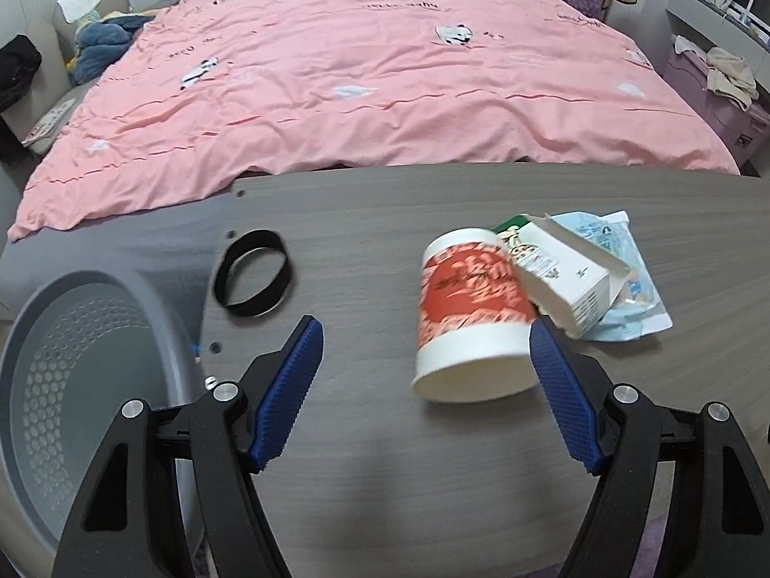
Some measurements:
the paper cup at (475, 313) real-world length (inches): 3.8
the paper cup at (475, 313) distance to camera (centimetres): 15.3
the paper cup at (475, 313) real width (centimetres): 5.7
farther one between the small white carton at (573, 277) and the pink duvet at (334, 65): pink duvet
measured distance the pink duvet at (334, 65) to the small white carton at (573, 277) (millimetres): 573
